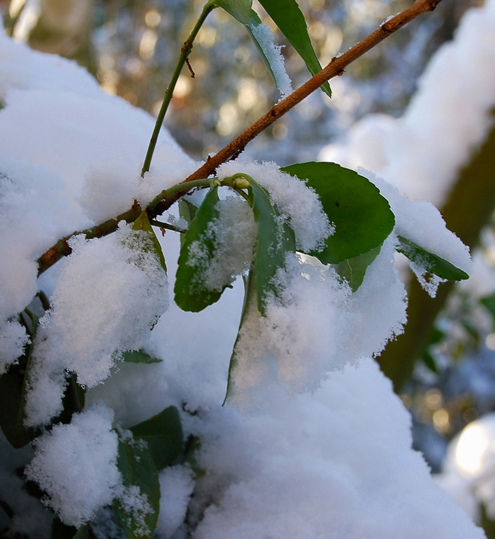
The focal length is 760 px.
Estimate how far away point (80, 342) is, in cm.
27.6
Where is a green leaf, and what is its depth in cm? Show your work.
Pixel: (268, 244)
Edge pixels: (258, 183), (264, 315)
Span in the image = √((264 - 258)² + (315 - 183)²) = 132 px
Physical span ≈ 4.5 cm
Depth = focal length · physical span / span in the image = 760 · 4.5 / 132 = 25.9 cm
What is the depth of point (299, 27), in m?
0.297
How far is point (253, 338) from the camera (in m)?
0.260
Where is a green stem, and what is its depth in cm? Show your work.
Pixel: (171, 86)
Edge pixels: (141, 175), (207, 4)
Span in the image = √((207 - 141)² + (175 - 4)²) = 183 px
Physical span ≈ 7.1 cm
Depth = focal length · physical span / span in the image = 760 · 7.1 / 183 = 29.5 cm
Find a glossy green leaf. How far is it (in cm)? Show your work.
Pixel: (244, 315)
Edge pixels: (224, 404), (253, 268)
Span in the image = √((253 - 224)² + (404 - 268)²) = 139 px
Physical span ≈ 4.8 cm
Depth = focal length · physical span / span in the image = 760 · 4.8 / 139 = 26.2 cm
